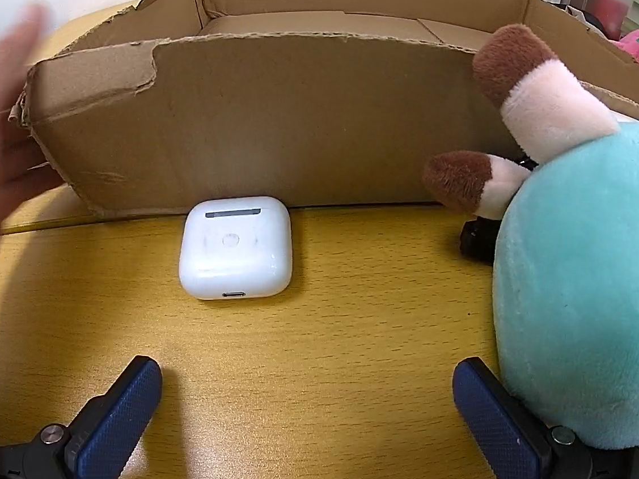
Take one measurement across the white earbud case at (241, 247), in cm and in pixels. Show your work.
Actual size ~ 4.1 cm
Edge pixels: (179, 251), (292, 244)
Size in pixels = sqrt((292 - 179)**2 + (251 - 244)**2) = 113 px
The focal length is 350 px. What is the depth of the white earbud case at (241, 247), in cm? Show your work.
Distance from the camera = focal length * actual size / size in pixels = 350 * 4.1 / 113 = 12.7 cm
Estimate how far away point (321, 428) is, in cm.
10.0
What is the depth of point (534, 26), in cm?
30.5
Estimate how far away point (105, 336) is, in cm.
11.8
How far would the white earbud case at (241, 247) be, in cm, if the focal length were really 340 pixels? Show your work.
Distance from the camera = focal length * actual size / size in pixels = 340 * 4.1 / 113 = 12.3 cm
